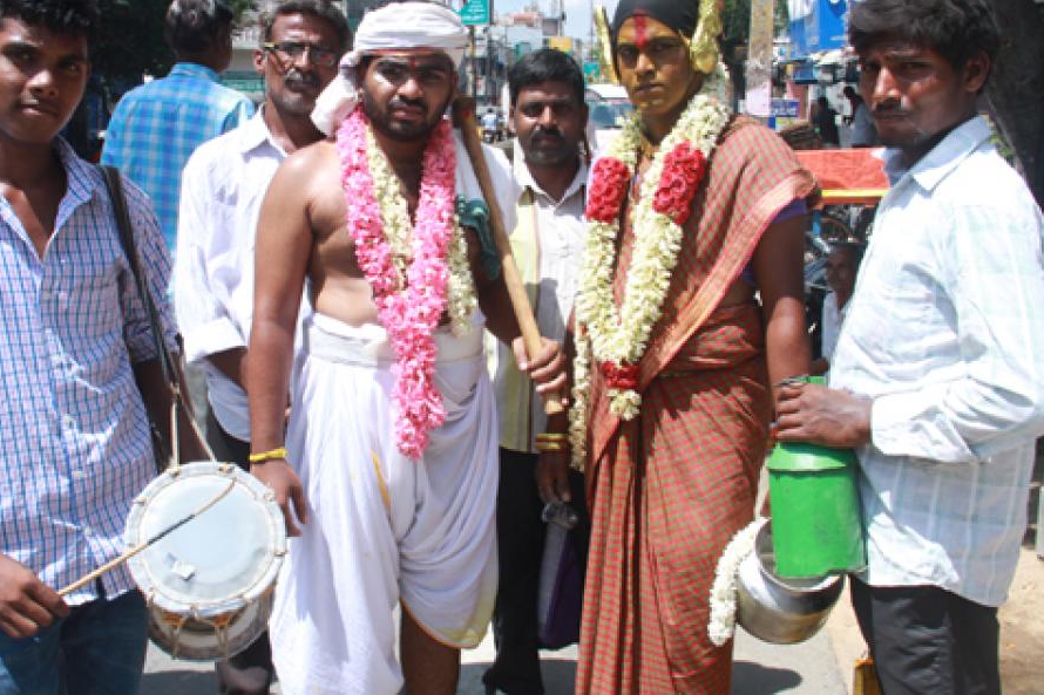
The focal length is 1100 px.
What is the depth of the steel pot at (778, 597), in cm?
234.6
